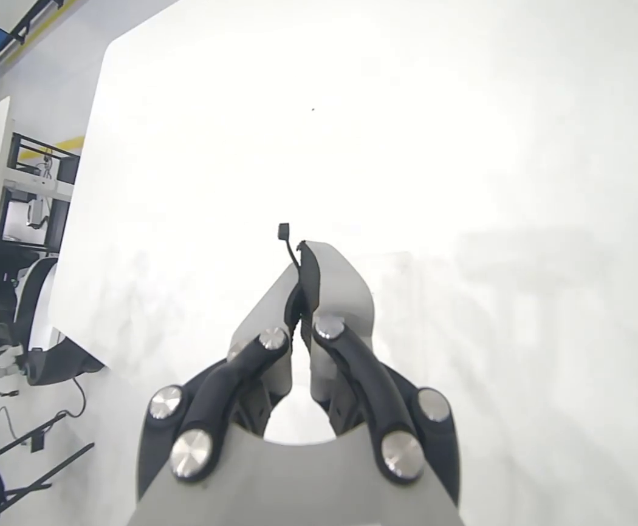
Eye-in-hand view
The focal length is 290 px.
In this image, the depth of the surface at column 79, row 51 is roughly 78.4in.
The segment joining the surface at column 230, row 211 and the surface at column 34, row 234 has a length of 105.5in.
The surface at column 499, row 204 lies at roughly 7.6in from the camera.
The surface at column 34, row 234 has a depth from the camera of 78.3in.
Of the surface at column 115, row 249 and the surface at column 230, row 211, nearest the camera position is the surface at column 230, row 211.
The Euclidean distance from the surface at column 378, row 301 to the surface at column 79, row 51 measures 119.7in.
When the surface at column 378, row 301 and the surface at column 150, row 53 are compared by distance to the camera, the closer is the surface at column 378, row 301.
